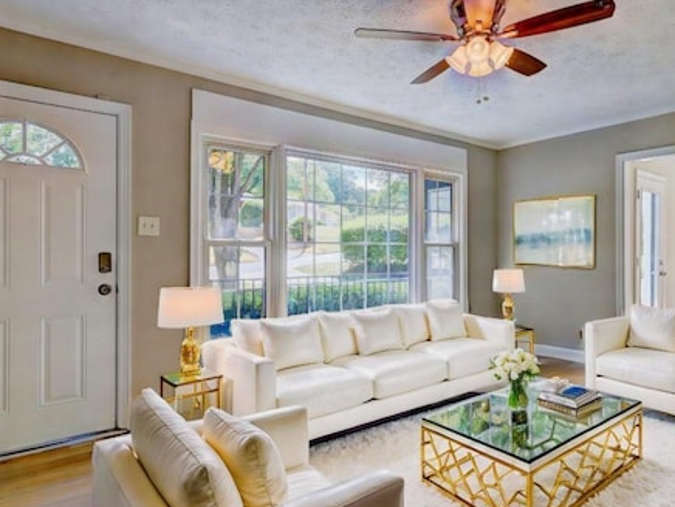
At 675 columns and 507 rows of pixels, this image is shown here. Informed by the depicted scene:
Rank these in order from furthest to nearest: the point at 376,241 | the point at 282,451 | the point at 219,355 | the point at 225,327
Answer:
1. the point at 376,241
2. the point at 225,327
3. the point at 219,355
4. the point at 282,451

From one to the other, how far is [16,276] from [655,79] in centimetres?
470

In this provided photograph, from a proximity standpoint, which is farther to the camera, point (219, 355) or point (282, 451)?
point (219, 355)

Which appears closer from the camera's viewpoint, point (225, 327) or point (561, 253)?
point (225, 327)

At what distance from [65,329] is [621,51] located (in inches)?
161

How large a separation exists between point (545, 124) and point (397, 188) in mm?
1750

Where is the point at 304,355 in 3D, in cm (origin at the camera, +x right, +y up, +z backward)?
(-21, -71, -327)

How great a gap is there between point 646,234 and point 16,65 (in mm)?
6323

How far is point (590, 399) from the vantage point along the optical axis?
8.02ft

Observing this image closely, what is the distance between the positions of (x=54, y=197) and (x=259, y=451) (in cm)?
256

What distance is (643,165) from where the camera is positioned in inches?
202

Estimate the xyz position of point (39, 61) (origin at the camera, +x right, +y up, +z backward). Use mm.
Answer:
(-1824, 1197, -3125)

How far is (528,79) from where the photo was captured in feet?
11.3

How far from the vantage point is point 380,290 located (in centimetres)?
467

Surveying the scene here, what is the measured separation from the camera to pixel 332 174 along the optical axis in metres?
4.34

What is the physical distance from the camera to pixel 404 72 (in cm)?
343

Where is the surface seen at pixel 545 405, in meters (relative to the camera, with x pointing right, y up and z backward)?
(1.19, -0.87, -2.49)

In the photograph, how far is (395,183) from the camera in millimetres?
4794

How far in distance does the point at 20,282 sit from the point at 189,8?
1.93m

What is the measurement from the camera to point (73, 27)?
3046 mm

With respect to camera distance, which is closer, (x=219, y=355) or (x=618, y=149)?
(x=219, y=355)

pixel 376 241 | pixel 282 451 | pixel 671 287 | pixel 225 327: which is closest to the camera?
pixel 282 451

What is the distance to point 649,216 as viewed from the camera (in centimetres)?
541
